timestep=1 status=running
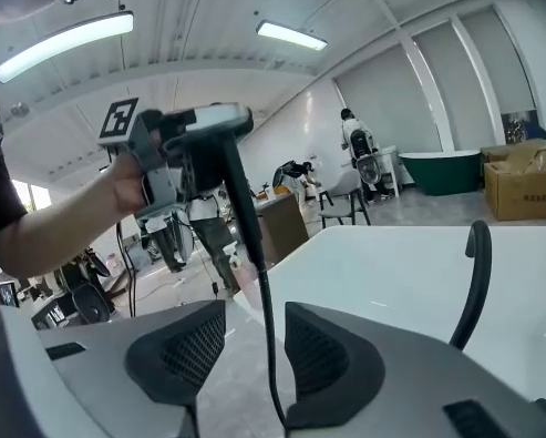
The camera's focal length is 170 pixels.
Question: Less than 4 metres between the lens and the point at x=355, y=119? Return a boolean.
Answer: true

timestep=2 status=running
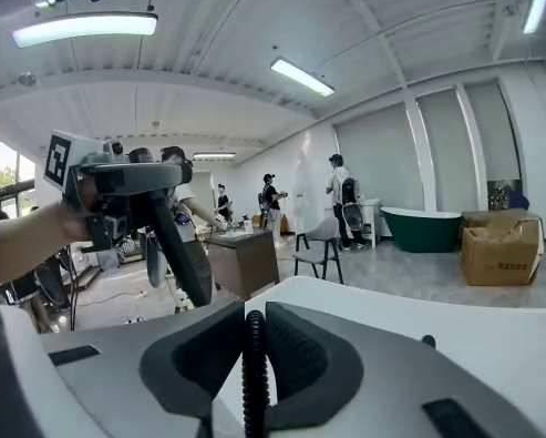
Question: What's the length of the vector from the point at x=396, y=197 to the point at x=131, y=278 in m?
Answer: 5.37

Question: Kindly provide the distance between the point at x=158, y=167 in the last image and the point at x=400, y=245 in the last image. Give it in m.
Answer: 3.15

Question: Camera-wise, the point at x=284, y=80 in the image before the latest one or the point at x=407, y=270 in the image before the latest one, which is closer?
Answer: point at x=407, y=270 in the image before the latest one

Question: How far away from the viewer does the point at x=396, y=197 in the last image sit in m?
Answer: 2.83

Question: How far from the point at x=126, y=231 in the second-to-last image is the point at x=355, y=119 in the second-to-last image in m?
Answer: 6.19

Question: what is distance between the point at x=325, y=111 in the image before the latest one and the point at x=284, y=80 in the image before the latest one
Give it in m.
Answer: 1.11

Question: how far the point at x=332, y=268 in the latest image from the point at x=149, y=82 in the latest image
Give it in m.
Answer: 3.36

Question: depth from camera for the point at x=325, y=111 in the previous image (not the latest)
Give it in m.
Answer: 3.32

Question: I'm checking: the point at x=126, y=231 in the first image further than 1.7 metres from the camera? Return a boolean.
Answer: true

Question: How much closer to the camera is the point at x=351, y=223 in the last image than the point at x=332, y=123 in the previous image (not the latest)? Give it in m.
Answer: 0.61

